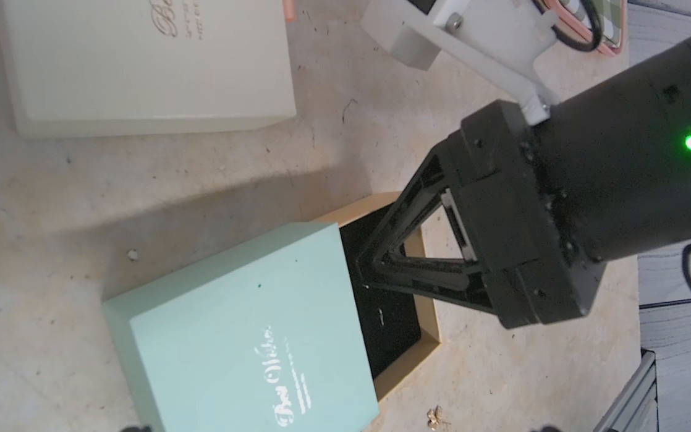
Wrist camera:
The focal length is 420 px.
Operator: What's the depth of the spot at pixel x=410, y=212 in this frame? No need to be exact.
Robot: Somewhere near 18 centimeters.
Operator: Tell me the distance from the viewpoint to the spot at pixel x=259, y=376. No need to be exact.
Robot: It's 16 centimeters away.
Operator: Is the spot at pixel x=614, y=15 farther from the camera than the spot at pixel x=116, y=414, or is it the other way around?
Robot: I'd go with the spot at pixel x=614, y=15.
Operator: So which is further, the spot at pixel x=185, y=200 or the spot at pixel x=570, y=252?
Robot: The spot at pixel x=185, y=200 is more distant.
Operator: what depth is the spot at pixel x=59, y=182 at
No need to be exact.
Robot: Roughly 14 centimeters.
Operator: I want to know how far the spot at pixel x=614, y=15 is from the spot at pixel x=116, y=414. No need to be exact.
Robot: ~61 centimeters
